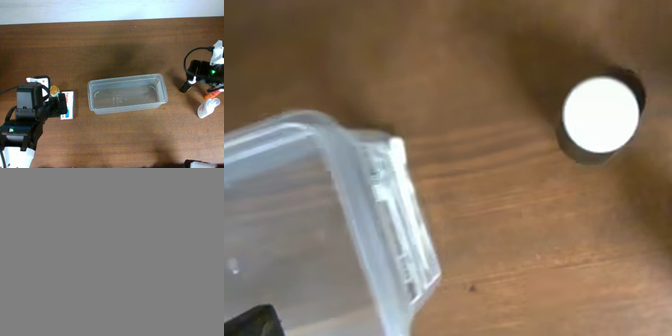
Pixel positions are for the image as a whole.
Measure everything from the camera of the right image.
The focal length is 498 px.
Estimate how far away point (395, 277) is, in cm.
23.8
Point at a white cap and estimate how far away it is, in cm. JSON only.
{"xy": [602, 113], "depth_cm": 19.7}
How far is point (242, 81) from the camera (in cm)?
34.3
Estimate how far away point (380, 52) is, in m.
0.327
